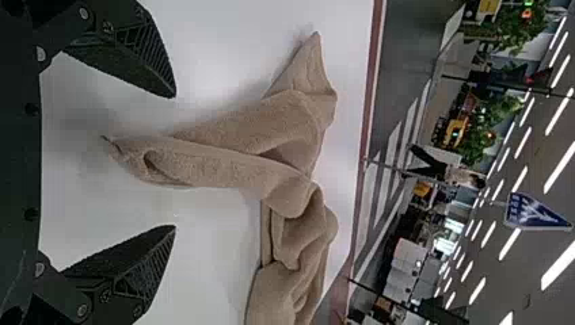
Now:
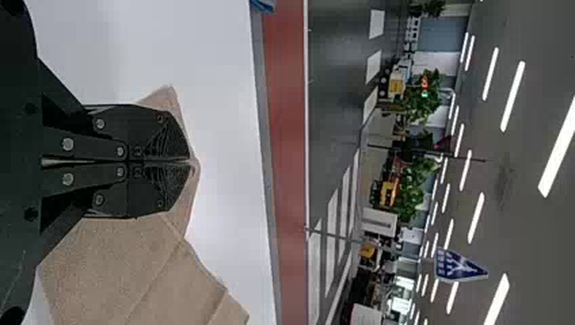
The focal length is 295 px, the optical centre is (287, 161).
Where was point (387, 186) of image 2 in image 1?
[454, 124]
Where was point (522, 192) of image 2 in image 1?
out of view
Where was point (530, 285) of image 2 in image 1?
out of view
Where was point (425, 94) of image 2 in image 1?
[527, 14]
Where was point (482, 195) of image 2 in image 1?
[573, 144]
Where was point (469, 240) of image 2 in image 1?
[546, 190]
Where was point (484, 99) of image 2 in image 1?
out of view
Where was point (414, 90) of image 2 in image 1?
[511, 10]
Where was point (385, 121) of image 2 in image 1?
[466, 49]
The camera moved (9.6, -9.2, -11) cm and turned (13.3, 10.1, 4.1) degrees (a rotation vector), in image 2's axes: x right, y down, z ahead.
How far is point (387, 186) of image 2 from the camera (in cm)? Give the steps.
In image 1: (454, 124)
Lens distortion: small
Corrected for the turn = (454, 124) rotated by (-13.3, -10.1, -4.1) degrees = (390, 184)
Disparity in x = 390 - 387 = 3 px, too small to triangulate
Depth by eye ~ 918.5 cm
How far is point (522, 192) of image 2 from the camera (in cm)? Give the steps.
In image 1: out of view, so can't triangulate
Depth by eye ~ 415.7 cm
